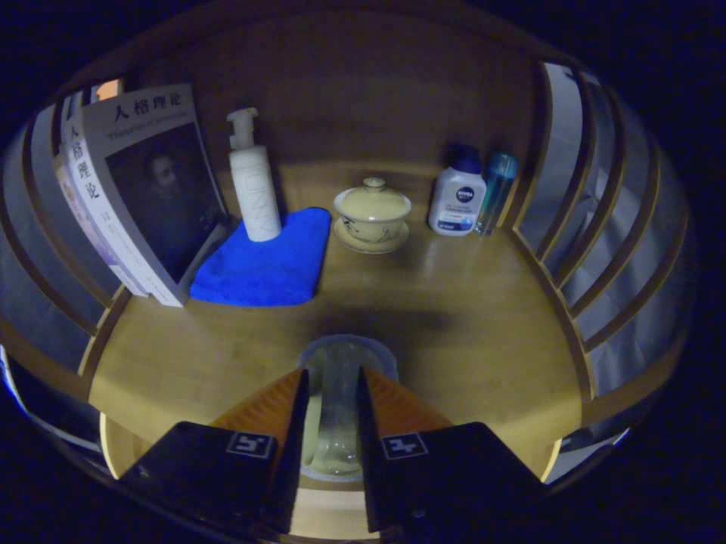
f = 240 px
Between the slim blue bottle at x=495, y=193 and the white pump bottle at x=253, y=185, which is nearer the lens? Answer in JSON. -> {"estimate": "white pump bottle"}
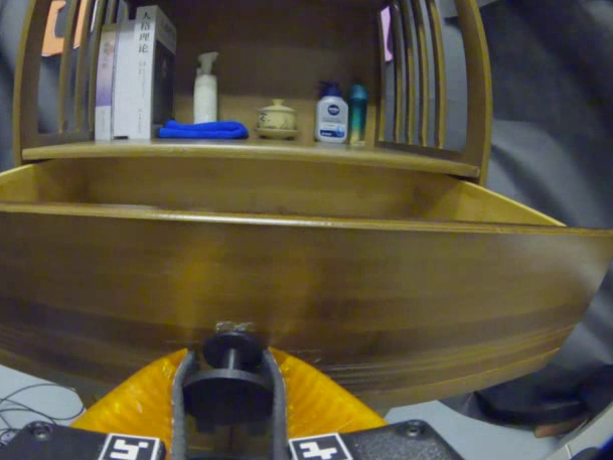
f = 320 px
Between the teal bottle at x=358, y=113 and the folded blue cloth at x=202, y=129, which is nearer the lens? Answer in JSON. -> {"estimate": "folded blue cloth"}
